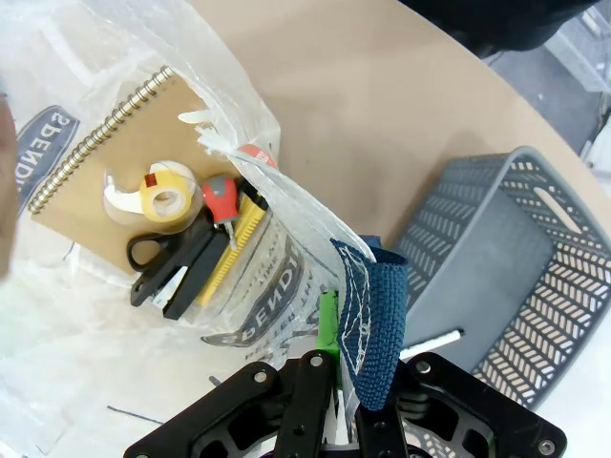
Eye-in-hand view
how far away is the spot at pixel (364, 176) from the camera in this shot
I need it in mm. No need to be exact. Don't use digits.

two hundred ninety-nine millimetres

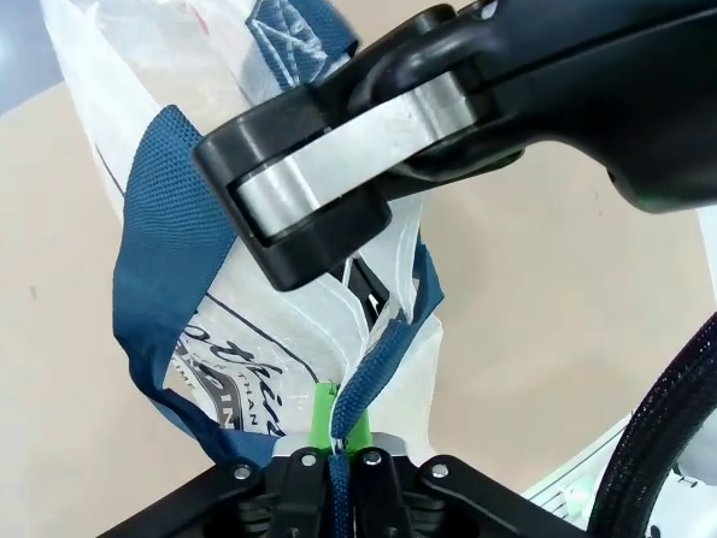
how far away is the spot at pixel (448, 429) from the camera in this shot
I need it in mm. No need to be exact. Don't use digits.

four hundred twenty-one millimetres

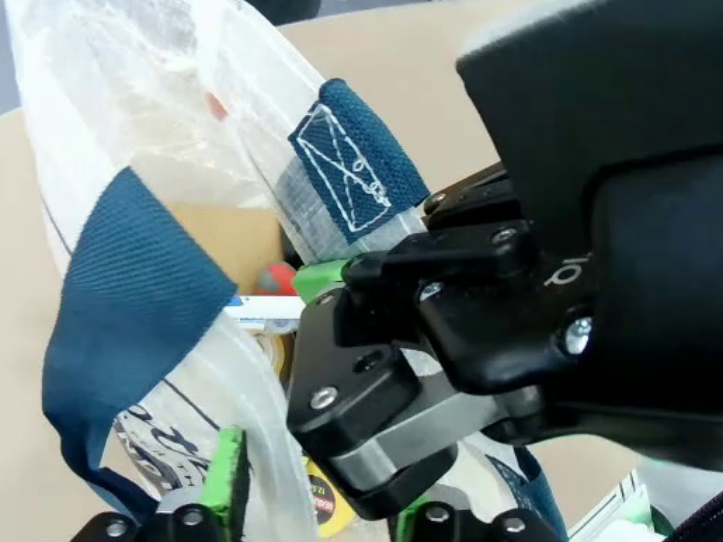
how far away is the spot at pixel (624, 169) from the camera in this shot
I need it in mm. No need to be exact. Don't use digits.

fifty-three millimetres

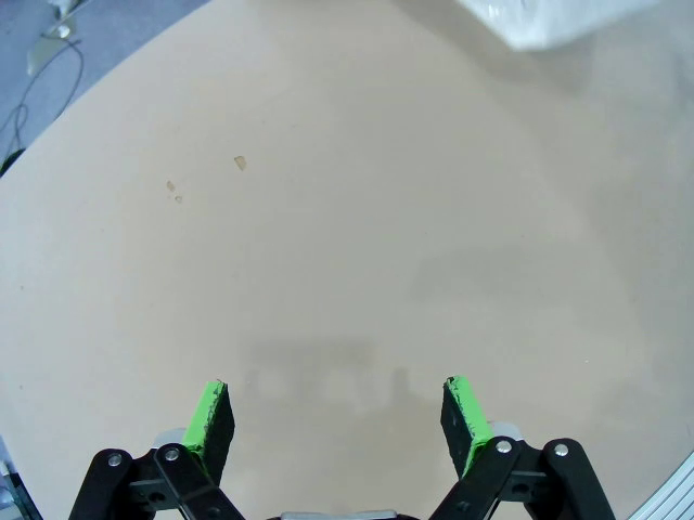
how far away is the spot at pixel (511, 460) from the camera in this shot
I need it in mm. No need to be exact. Don't use digits.

ninety millimetres

